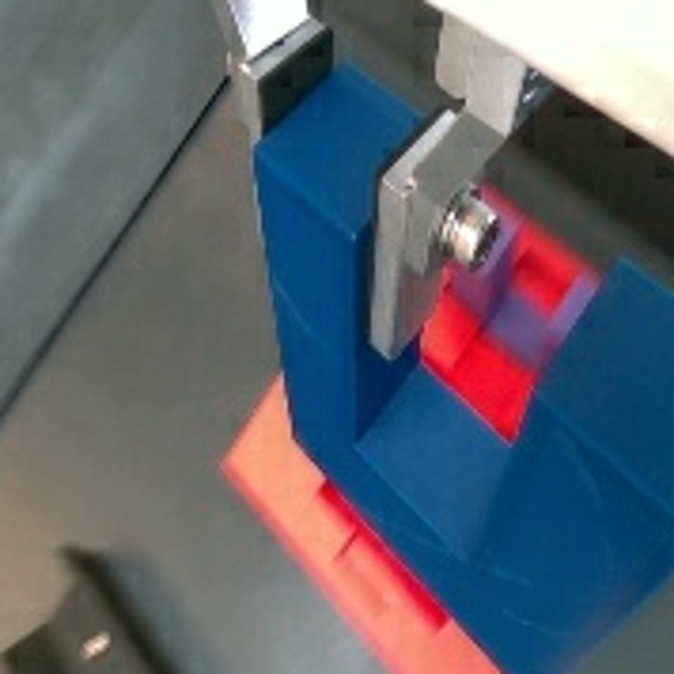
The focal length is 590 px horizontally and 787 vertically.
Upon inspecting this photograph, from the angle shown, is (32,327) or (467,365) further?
(32,327)

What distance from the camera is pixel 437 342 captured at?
1.335ft

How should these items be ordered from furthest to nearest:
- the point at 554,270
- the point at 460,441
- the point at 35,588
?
the point at 35,588 → the point at 554,270 → the point at 460,441

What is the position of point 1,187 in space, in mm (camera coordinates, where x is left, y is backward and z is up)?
(290, -503, 97)

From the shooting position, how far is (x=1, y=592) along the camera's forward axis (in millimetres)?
478

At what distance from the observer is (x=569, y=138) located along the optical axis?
475 mm

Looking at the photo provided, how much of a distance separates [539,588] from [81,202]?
49.8cm

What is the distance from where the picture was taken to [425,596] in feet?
1.197

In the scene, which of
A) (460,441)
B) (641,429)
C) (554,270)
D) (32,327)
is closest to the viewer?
(641,429)

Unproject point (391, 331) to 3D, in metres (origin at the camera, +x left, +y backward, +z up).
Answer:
(-0.012, -0.132, 0.001)

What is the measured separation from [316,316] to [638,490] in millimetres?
77

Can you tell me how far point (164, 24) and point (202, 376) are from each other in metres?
0.246

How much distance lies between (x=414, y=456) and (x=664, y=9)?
118 mm

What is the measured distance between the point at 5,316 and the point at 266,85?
0.477 meters

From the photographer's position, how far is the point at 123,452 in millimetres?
491

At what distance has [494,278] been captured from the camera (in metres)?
0.374

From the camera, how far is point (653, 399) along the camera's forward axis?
10.1 cm

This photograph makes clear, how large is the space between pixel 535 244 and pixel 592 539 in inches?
12.59

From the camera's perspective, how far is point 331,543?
384 mm

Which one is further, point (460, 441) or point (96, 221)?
point (96, 221)

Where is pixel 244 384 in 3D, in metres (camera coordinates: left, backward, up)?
(0.077, -0.485, -0.030)

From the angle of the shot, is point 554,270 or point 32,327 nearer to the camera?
point 554,270

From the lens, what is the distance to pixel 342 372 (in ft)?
0.500
